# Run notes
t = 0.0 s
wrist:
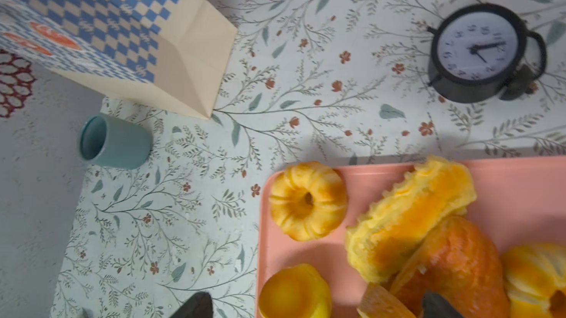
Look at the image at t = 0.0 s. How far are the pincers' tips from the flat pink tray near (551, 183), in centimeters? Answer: 27.5 cm
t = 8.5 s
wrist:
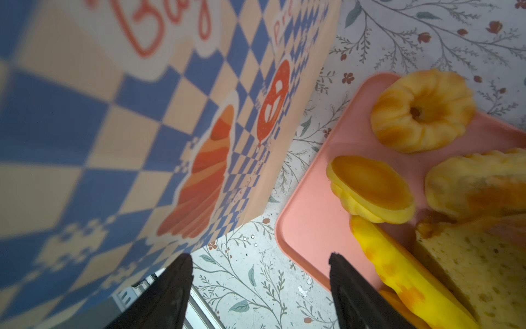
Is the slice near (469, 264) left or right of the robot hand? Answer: right
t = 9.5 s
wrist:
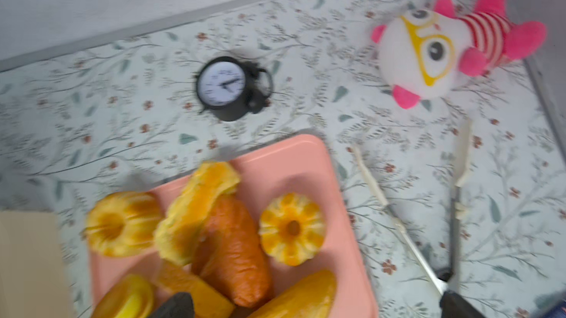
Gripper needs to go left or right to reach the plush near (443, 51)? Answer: right
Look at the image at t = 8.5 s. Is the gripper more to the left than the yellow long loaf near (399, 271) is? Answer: yep
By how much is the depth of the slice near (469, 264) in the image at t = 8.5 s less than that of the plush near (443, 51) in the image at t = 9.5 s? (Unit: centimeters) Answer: 15.7 cm
